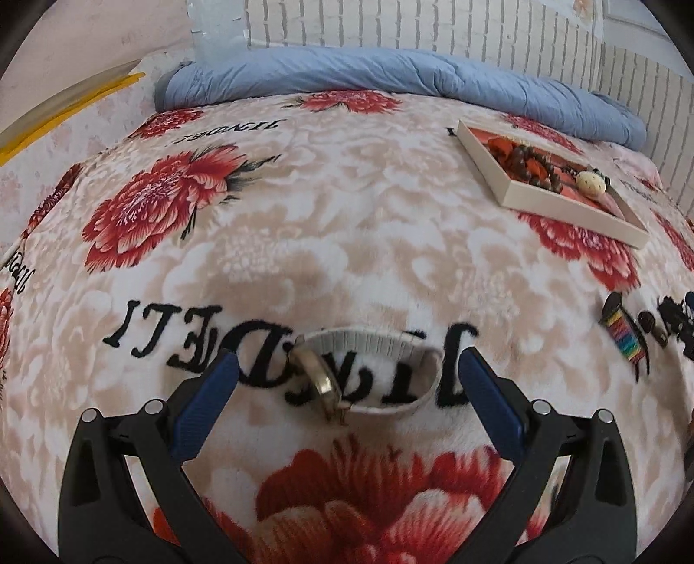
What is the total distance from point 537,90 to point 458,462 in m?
1.071

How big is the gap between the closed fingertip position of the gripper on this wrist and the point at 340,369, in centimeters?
2.7

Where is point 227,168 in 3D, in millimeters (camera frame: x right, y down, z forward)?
(-152, -138, 301)

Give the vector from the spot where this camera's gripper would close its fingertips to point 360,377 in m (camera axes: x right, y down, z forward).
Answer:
(0.008, 0.023, 0.015)

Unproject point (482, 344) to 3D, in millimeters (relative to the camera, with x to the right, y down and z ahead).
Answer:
(88, 44, 154)

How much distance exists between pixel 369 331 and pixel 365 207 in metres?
0.134

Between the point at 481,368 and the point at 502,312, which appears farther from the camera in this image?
the point at 502,312

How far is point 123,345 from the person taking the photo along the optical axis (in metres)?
0.144

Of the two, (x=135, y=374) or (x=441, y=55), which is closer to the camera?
(x=135, y=374)

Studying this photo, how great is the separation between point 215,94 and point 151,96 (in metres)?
0.264

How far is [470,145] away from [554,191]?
5.57 inches

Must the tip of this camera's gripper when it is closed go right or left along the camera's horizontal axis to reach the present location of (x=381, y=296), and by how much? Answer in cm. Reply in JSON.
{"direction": "right", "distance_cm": 2.3}

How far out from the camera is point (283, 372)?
14.3 cm

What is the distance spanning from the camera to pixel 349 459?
11.1cm

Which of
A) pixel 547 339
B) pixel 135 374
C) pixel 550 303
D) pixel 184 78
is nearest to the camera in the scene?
pixel 135 374

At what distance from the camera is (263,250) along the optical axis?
0.674ft

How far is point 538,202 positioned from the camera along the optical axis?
23.6cm

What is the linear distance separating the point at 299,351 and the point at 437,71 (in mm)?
843

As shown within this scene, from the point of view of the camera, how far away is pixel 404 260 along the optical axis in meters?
0.198

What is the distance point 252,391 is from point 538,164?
1.443 ft

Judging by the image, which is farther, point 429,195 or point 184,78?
point 184,78

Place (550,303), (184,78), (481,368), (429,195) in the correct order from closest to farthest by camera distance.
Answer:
(481,368), (550,303), (429,195), (184,78)

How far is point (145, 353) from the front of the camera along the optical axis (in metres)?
0.142

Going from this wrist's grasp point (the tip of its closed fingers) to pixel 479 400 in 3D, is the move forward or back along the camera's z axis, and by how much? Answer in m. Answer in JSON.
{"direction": "back", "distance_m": 0.046}

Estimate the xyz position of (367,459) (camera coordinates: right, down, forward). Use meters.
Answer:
(0.010, 0.091, 0.111)

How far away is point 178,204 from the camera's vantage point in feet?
0.827

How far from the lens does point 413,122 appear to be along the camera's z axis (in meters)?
0.441
